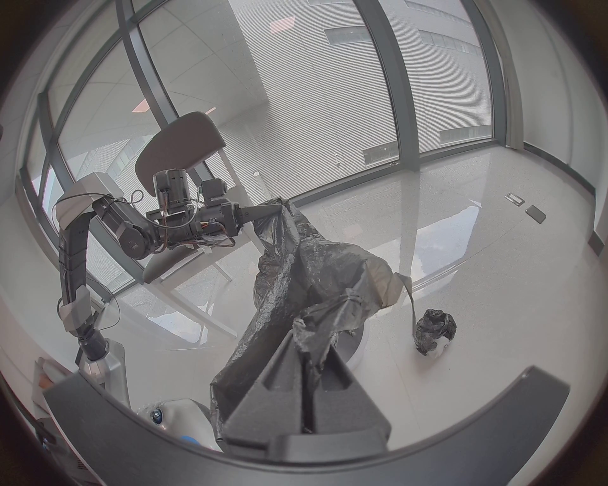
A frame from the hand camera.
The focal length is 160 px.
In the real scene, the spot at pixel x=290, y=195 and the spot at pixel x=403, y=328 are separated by 1109 mm, point to point.
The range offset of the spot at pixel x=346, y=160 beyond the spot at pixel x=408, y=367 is 779 mm.
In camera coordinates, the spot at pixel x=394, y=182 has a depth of 1027 mm.
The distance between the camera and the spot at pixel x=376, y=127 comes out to 987 mm.
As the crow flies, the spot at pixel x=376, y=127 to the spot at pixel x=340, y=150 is 327 mm.
